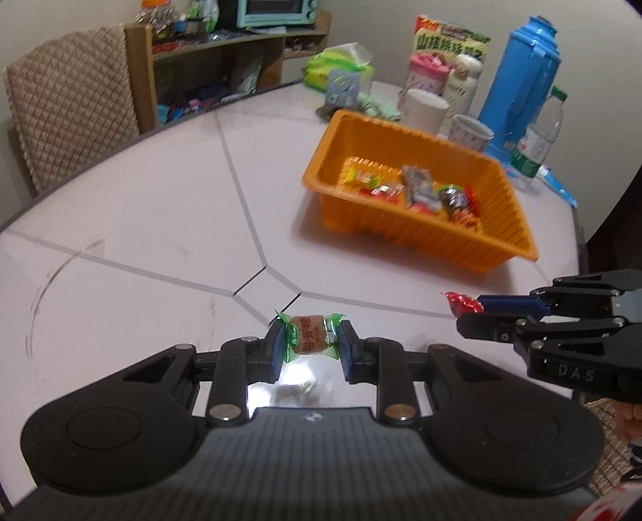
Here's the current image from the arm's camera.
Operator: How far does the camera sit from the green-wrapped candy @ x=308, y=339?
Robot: 14.9 centimetres
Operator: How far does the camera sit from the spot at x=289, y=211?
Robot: 35.4 centimetres
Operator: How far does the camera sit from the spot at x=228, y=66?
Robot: 120.4 centimetres
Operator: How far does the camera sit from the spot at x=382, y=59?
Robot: 113.0 centimetres
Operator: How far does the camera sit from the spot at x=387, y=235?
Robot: 32.7 centimetres
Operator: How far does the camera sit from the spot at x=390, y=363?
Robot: 8.6 centimetres
